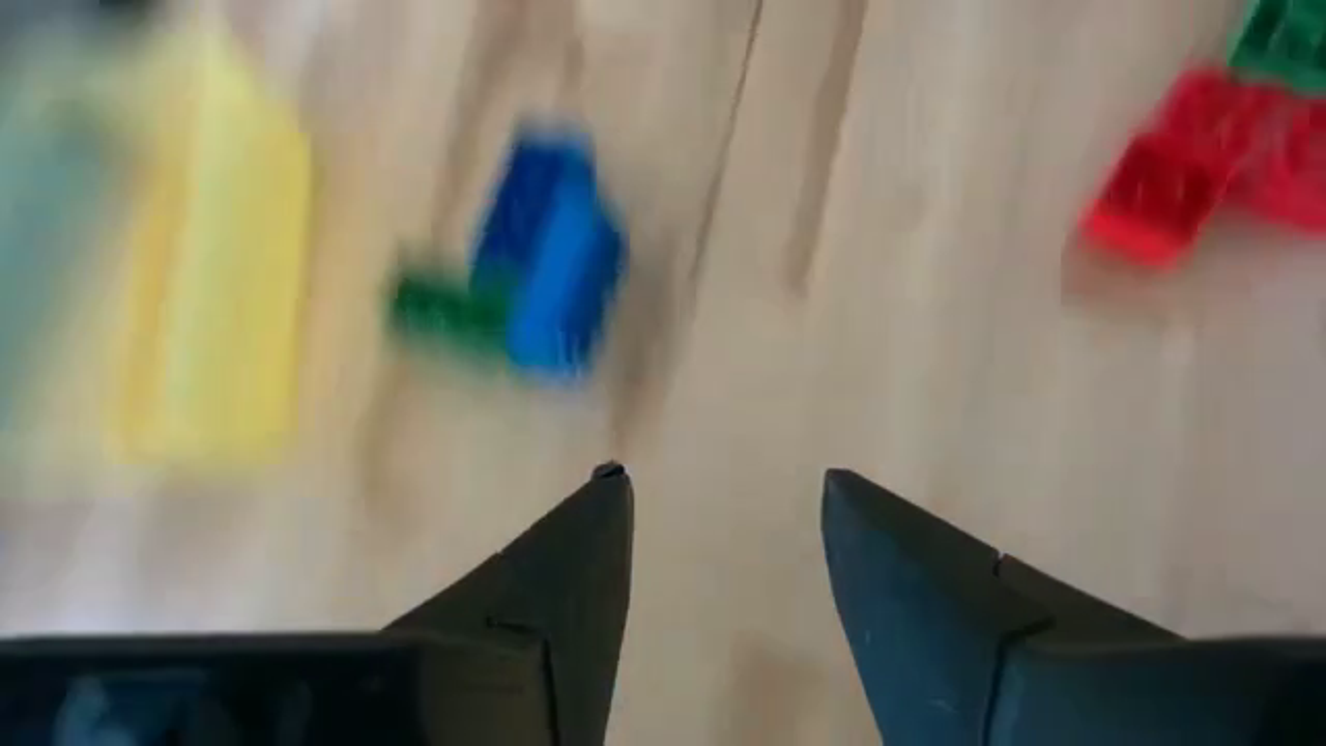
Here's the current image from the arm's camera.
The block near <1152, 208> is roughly 31 millimeters across.
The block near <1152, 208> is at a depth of 213 millimeters.
